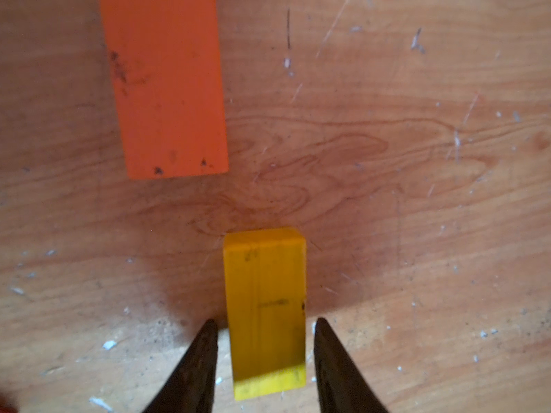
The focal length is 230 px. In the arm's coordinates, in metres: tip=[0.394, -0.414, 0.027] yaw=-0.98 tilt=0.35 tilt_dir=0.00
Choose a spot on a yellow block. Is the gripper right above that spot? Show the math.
Yellow block: at (259, 359)
Where the gripper would land: (265, 330)
Error right in the image ~ -0.005 m
Error up in the image ~ -0.002 m
Image right, in the arm's axes = (cos(yaw), sin(yaw)) = (cos(-0.98), sin(-0.98)) = (0.557, -0.830)
Image up, in the arm's axes = (-sin(yaw), cos(yaw)) = (0.830, 0.557)
Move = error right * image right + error up * image up = -0.005 * (0.557, -0.830) + (-0.002) * (0.830, 0.557) = (-0.004, 0.003) m
Goal = tip + move = (0.394, -0.414) + (-0.004, 0.003) = (0.390, -0.411) m
Length of the move = sqrt((-0.004)**2 + 0.003**2) = 0.005 m
Lined up (within 0.02 m)? 0.005 < 0.02, so yes
